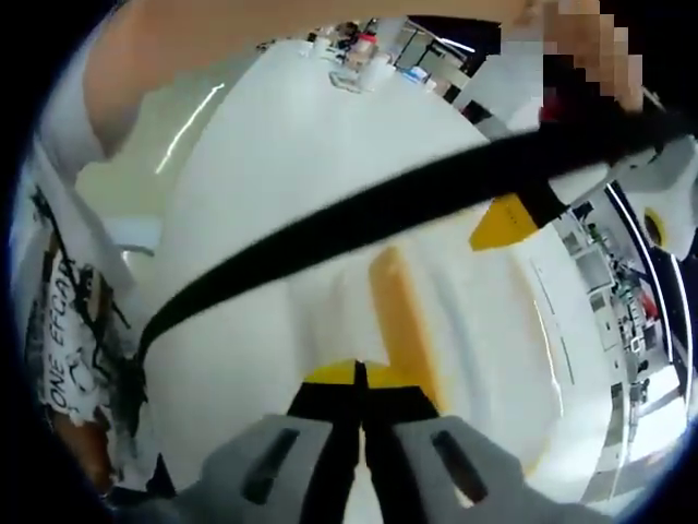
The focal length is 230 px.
> Depth of pixel (x=516, y=261) minus depth of pixel (x=301, y=130)? Reply in plain English.
Roughly 6.4 cm.
> Give me the depth of pixel (x=271, y=200). Reply in plain English.
17.9 cm or so.
> Please estimate how far pixel (x=516, y=261) lies from pixel (x=271, y=200). Reply in plain English.
Approximately 36.7 cm.
> From the camera's point of view, which is nearer: pixel (x=401, y=243) or pixel (x=308, y=68)? Reply in plain English.
The closer one is pixel (x=401, y=243).
> What distance is pixel (x=513, y=396) from the camera at? Reply in plain English.
It's about 17.5 cm away.
> From where this photo was taken, how far away is pixel (x=176, y=338)? Reply in plain English.
It's about 9.8 cm away.
